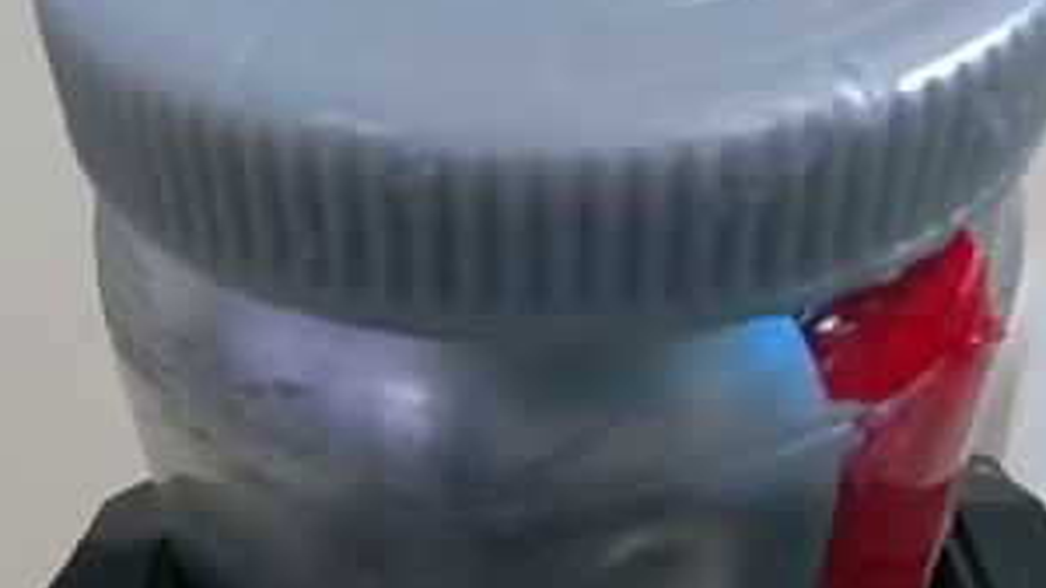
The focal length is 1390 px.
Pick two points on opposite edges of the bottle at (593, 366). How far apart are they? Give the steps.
True size ≈ 5.1 cm
Edge pixels: (98, 250), (963, 454)
Apparent size = sqrt((963 - 98)^2 + (454 - 250)^2) = 889 px
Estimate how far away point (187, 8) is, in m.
0.066
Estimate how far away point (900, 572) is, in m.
0.085
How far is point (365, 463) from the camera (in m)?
0.072
